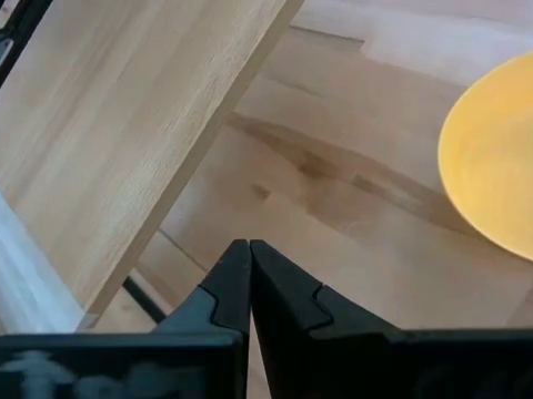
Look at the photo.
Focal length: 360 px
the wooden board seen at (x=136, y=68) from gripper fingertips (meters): 0.138
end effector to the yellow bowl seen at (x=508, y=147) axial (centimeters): 12.0
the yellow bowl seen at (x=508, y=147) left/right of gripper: right
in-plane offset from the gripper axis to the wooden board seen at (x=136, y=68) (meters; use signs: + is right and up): (-0.057, 0.054)
